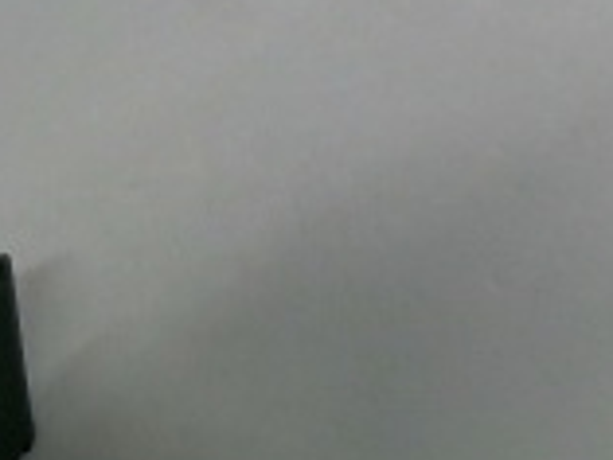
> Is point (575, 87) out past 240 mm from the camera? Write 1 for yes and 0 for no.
0
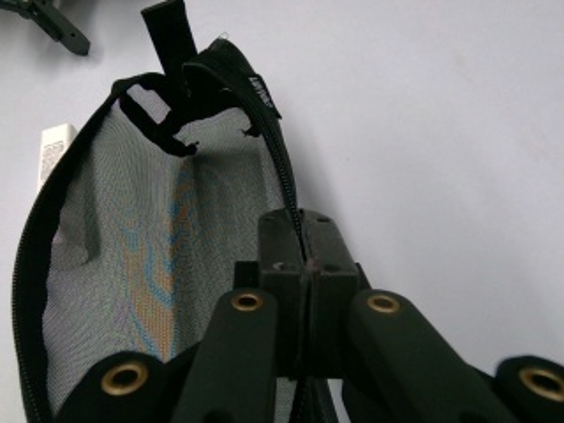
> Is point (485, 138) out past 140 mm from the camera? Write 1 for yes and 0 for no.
1
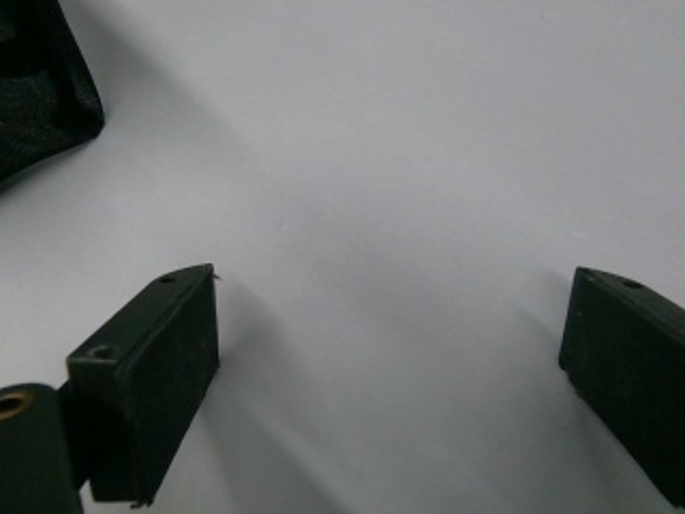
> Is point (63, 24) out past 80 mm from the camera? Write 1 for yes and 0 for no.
1
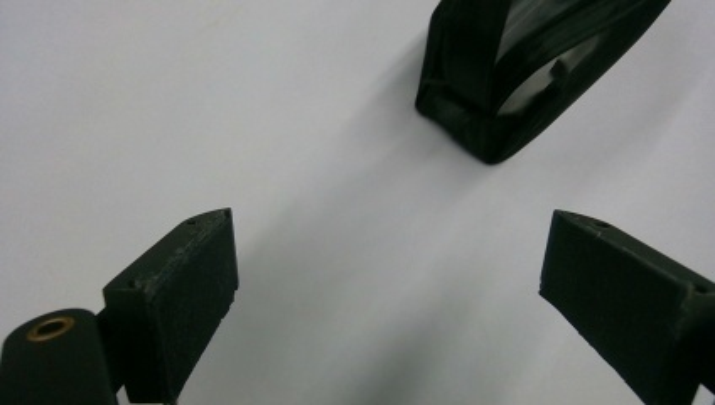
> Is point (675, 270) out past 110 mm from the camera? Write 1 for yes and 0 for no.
0
